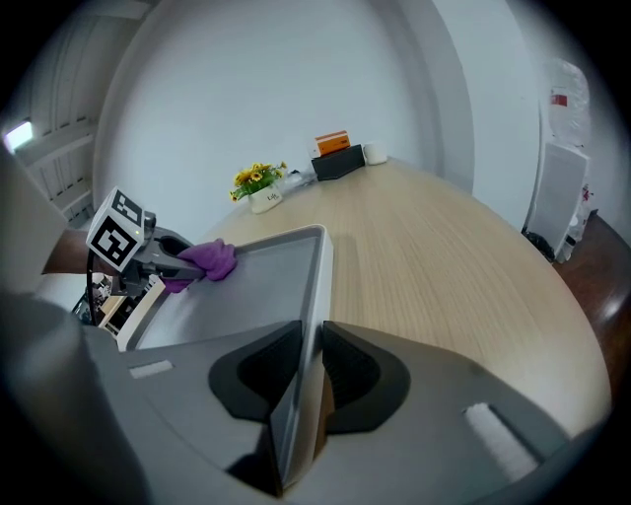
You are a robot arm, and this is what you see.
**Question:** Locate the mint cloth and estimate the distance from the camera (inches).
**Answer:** I can't tell, because I don't see any mint cloth.

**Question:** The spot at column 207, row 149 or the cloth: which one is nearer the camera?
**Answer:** The cloth

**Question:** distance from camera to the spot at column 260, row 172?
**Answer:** Around 18 inches

